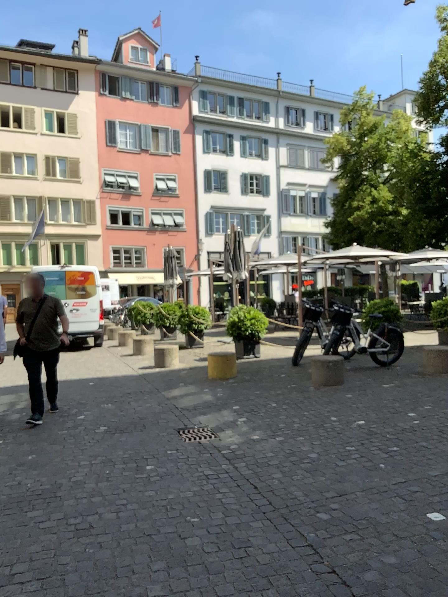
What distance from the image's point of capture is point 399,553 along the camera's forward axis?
8.78ft

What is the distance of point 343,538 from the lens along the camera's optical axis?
2.86m

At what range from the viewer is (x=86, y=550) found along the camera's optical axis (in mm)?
2789

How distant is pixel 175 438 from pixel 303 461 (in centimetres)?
141

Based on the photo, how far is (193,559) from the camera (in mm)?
2684

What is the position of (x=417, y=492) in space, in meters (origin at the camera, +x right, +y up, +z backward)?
(1.31, -1.33, -3.41)

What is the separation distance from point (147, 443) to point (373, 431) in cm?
219

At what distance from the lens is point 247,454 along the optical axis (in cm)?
443

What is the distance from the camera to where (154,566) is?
2.62m

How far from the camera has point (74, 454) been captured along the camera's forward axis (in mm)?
4520

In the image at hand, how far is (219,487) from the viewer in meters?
3.69

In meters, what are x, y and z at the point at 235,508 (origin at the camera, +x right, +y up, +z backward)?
(0.07, -1.40, -3.32)

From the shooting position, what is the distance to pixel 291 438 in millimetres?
4836

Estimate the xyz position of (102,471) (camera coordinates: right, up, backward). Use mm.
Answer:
(-994, -1418, -4078)
